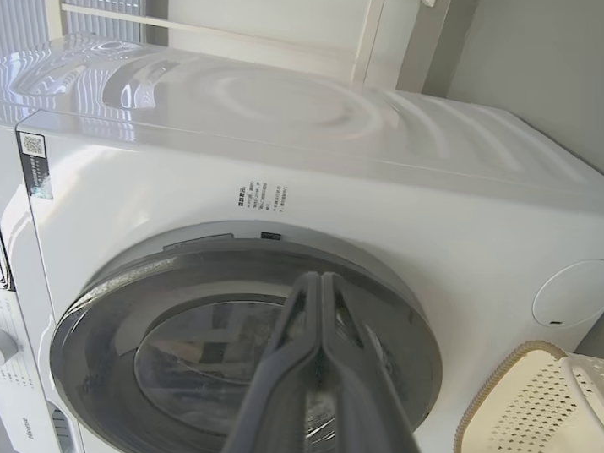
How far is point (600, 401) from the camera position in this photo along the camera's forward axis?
1.290ft

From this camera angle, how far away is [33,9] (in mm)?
1048

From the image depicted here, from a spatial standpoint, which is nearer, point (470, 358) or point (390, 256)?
point (390, 256)

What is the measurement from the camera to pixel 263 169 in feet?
1.295

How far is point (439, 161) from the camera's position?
1.543 ft

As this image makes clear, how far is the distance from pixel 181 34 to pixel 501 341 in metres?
1.045

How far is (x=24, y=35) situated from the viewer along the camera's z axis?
1080 millimetres

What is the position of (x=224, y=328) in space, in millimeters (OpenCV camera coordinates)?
(-91, 122, 495)

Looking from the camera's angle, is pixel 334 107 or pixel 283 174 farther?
pixel 334 107

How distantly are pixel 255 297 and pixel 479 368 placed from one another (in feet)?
1.097

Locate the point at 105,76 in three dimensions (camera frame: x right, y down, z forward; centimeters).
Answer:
(-24.5, -18.7, 51.0)

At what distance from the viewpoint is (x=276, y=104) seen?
0.538 m

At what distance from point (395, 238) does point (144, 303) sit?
273 millimetres

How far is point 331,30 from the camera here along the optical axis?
3.596 feet

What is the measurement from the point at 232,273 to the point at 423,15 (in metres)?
0.977

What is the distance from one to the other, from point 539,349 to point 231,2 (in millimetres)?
1037

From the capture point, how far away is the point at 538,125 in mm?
716

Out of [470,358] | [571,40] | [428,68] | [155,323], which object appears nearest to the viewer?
[155,323]

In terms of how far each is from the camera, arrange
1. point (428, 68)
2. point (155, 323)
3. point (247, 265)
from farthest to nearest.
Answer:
point (428, 68) → point (155, 323) → point (247, 265)

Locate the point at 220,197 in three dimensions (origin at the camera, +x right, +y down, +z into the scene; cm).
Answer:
(-7.9, -2.8, 40.8)

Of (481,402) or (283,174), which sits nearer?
(283,174)

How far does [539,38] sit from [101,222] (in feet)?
2.645

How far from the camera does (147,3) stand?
41.77 inches
